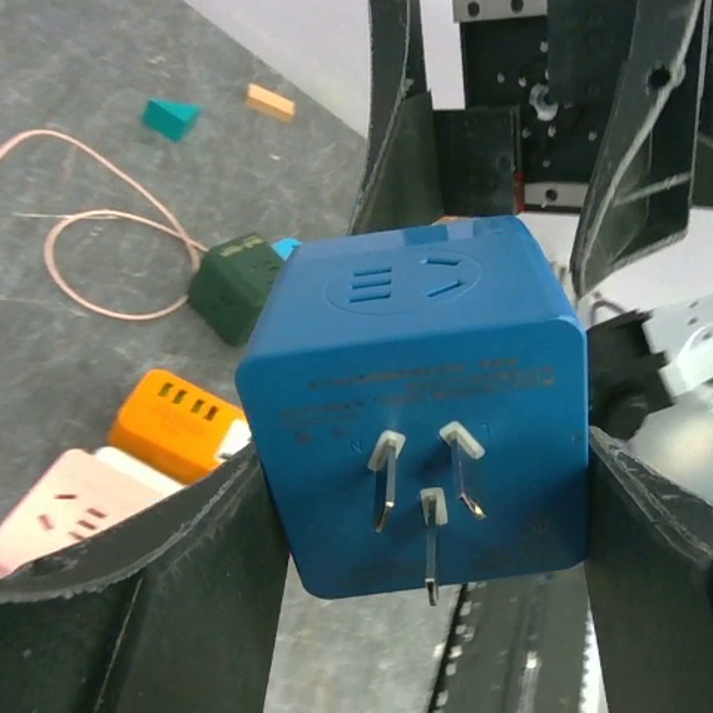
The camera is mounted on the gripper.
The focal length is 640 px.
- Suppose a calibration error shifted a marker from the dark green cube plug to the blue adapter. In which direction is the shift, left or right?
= right
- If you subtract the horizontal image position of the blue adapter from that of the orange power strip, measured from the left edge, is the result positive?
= no
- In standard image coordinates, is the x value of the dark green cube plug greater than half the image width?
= no
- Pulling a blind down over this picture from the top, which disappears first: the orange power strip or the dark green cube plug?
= the dark green cube plug
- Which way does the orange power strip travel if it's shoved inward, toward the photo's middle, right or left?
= right
